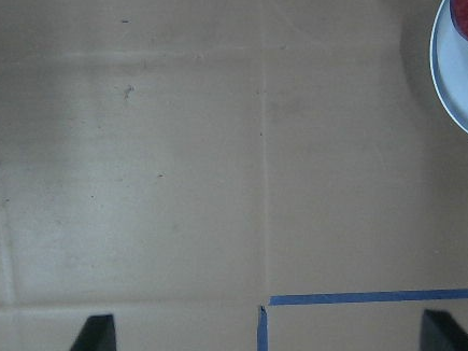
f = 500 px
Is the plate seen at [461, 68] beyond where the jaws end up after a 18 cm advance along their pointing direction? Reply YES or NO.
YES.
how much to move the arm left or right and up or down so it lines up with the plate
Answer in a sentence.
The end effector points straight at the plate after shifting 19.0 cm right and 9.3 cm up.
